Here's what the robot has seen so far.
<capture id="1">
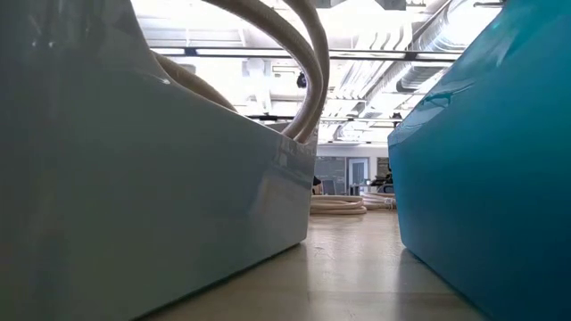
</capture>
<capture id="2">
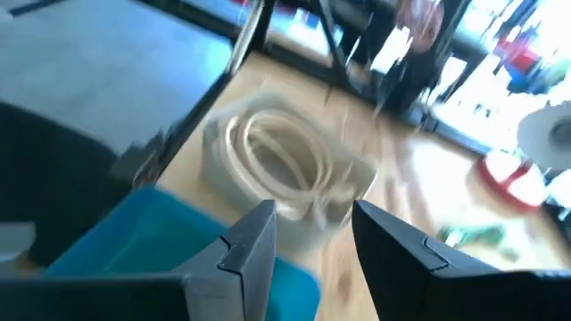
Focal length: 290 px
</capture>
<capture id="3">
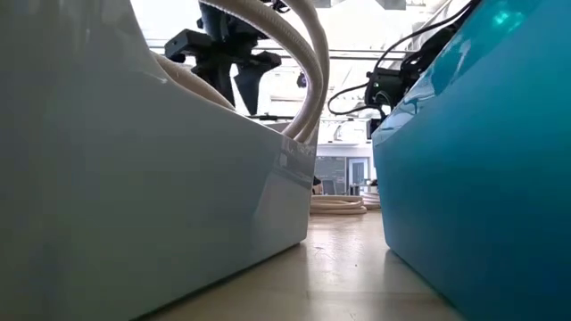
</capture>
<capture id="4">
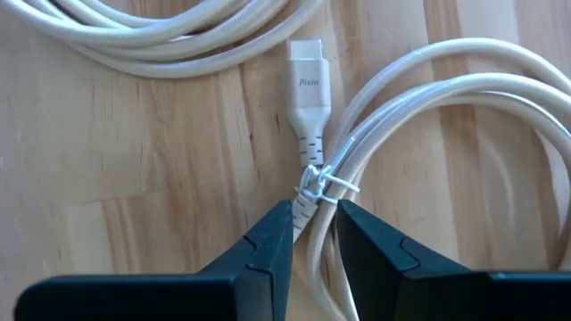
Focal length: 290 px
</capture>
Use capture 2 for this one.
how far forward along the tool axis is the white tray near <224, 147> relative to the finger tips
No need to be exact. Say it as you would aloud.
Twenty centimetres.
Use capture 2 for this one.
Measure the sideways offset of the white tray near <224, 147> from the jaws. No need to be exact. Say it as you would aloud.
Left eight centimetres.
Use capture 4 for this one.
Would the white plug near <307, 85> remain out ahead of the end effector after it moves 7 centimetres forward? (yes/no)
No.
